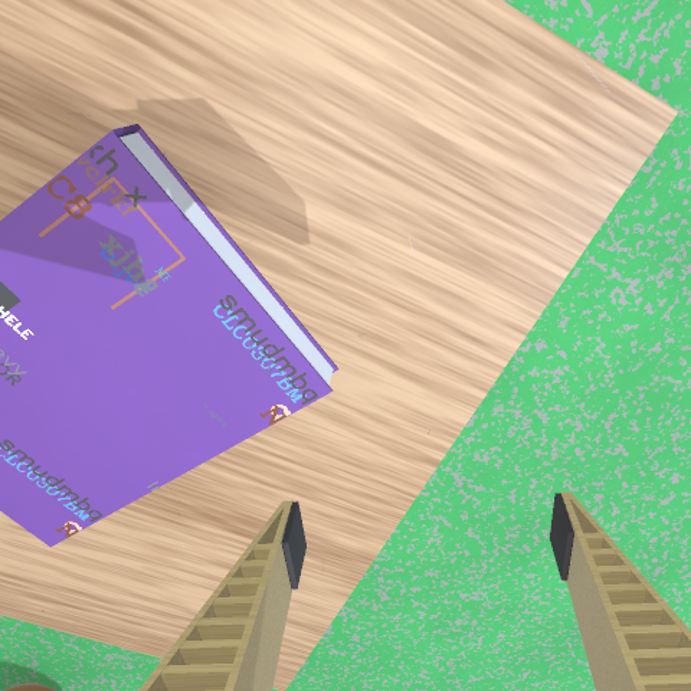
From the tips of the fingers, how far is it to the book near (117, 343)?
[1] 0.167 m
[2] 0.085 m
[1] 0.167 m
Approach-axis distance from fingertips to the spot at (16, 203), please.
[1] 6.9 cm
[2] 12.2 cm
[2] 12.2 cm
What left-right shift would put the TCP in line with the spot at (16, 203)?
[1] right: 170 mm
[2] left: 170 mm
[2] left: 170 mm
